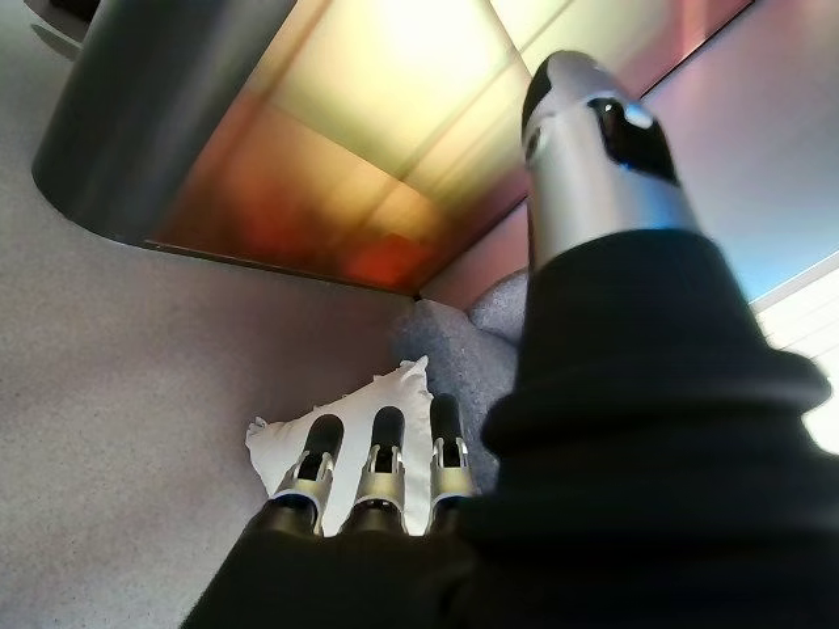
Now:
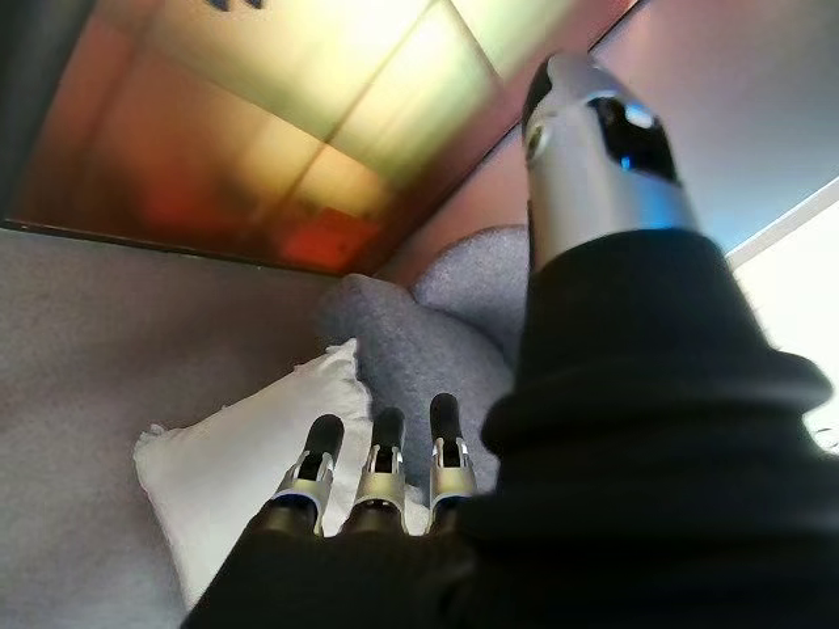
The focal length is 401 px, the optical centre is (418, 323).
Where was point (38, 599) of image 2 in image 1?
[183, 552]
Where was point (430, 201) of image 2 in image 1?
[482, 228]
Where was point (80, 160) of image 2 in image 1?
[207, 195]
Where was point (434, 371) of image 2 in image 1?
[493, 388]
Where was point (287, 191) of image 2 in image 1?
[362, 221]
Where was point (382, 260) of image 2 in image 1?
[429, 278]
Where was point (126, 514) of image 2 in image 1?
[242, 490]
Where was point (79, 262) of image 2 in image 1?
[198, 278]
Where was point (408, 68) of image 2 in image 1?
[477, 118]
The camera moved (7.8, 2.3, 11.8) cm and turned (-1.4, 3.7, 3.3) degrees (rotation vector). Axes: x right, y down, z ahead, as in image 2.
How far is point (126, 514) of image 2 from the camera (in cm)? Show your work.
Same point in image 1: (242, 490)
Lens distortion: small
With the camera's turn undone = (242, 490) rotated by (1.4, -3.7, -3.3) degrees = (222, 494)
Parallax in x = 222 - 126 = 96 px
Pixels from centre = 222 - 418 = -196 px
Depth = (focal length × move right - pixels from centre × move ahead) / parallax = (401 × 7.8 - (-196) × 11.8) / 96 = (3127.8 - (-2312.8)) / 96 = 5440.6 / 96 = 56.7 cm
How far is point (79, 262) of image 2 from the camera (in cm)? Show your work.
Same point in image 1: (198, 278)
Lens distortion: small
With the camera's turn undone = (198, 278) rotated by (1.4, -3.7, -3.3) degrees = (160, 280)
Parallax in x = 160 - 79 = 81 px
Pixels from centre = 160 - 418 = -258 px
Depth = (focal length × move right - pixels from centre × move ahead) / parallax = (401 × 7.8 - (-258) × 11.8) / 81 = (3127.8 - (-3044.4)) / 81 = 6172.2 / 81 = 76.2 cm
